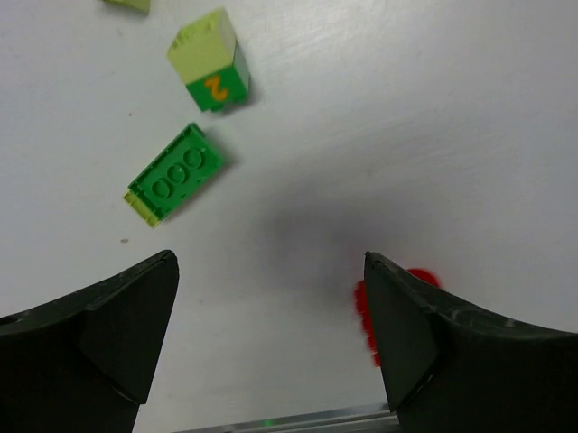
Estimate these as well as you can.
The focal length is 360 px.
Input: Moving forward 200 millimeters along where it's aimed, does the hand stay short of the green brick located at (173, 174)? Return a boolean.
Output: False
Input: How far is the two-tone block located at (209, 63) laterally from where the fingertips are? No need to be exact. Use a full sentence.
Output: To line the gripper up with the two-tone block located at (209, 63), it needs to move 36 millimeters left.
